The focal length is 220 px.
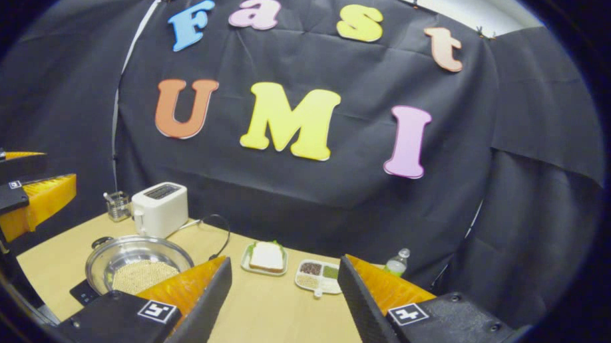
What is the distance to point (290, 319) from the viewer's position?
423 mm

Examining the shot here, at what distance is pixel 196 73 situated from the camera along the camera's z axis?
76.7cm

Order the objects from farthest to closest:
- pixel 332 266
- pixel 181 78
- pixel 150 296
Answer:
pixel 181 78, pixel 332 266, pixel 150 296

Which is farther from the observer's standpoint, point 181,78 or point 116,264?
point 181,78

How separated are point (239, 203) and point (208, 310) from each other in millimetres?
822

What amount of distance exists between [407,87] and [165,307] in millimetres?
962

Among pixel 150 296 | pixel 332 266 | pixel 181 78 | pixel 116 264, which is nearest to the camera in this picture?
pixel 150 296

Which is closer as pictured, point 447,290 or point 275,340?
point 275,340

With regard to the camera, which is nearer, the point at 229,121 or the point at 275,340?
the point at 275,340

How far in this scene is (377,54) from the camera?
2.434 ft

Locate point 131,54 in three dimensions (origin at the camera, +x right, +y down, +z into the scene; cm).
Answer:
(-92.6, -75.7, 70.3)

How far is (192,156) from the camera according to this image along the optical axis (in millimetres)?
837

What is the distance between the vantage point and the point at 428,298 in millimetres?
77

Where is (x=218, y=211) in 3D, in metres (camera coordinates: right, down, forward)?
(-0.381, 0.201, 0.877)

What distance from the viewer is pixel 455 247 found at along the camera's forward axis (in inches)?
32.16

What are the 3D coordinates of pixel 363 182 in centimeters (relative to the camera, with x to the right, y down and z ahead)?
(23.0, 4.8, 82.2)

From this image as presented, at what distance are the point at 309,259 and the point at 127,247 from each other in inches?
23.71

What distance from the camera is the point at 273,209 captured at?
34.05 inches

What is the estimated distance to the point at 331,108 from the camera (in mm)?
799

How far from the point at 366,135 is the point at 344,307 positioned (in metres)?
0.678

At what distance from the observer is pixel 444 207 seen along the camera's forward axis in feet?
2.621

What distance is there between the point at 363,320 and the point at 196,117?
3.070ft

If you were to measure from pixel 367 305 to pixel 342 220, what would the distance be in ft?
2.621
